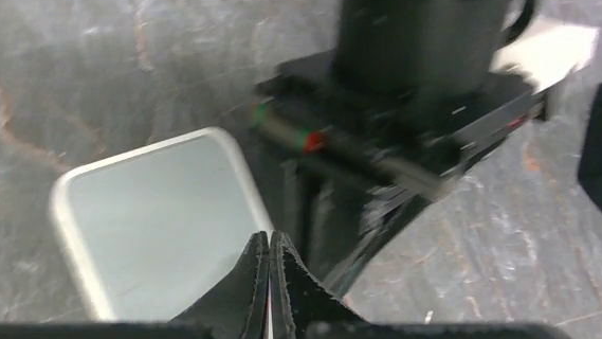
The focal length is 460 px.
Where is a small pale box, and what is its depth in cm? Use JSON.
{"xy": [146, 219], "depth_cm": 18.0}
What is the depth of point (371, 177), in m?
0.14
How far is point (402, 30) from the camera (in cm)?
13.7
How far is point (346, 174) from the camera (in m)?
0.14
